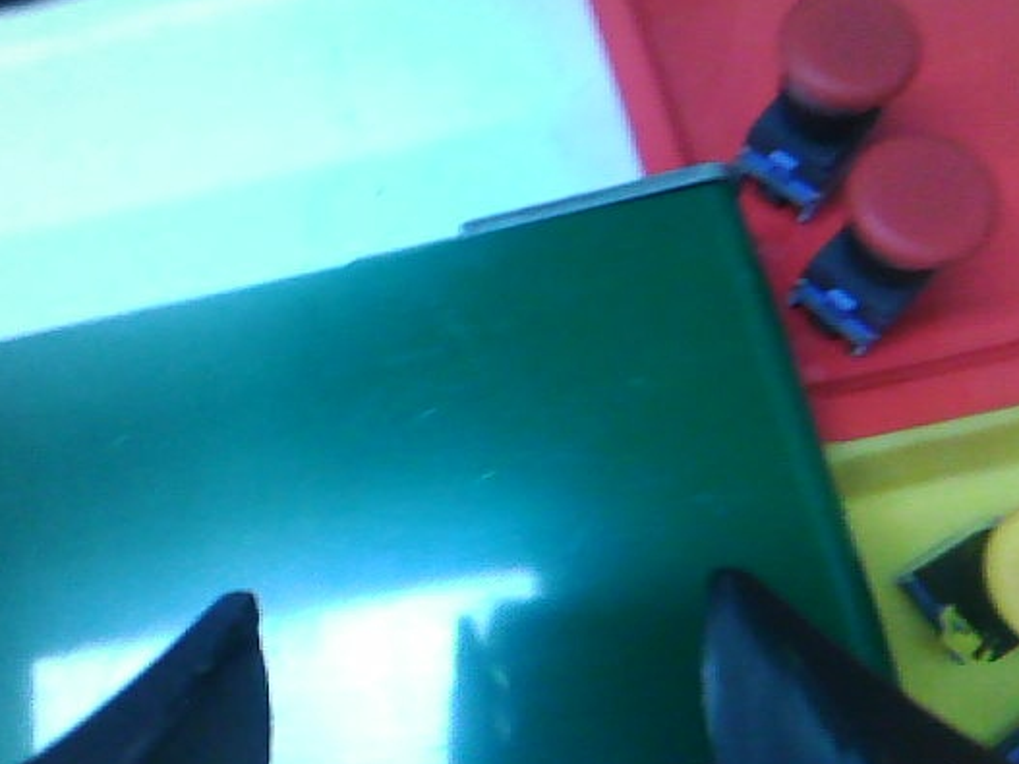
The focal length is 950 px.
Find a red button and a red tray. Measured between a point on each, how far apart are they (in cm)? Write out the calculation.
Red button: at (851, 49), depth: about 26.2 cm
Red tray: at (1002, 331), depth: about 31.1 cm
Gap in the image plane: about 10.0 cm
Depth gap = 31.1 - 26.2 = 4.9 cm
Distance = sqrt(gap in the image plane^2 + depth gap^2) = sqrt(10.0^2 + 4.9^2) = 11.1 cm
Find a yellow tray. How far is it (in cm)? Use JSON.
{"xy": [919, 486], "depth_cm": 30.4}
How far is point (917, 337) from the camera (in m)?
0.31
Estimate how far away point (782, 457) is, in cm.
24.4
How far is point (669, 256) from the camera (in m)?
0.26
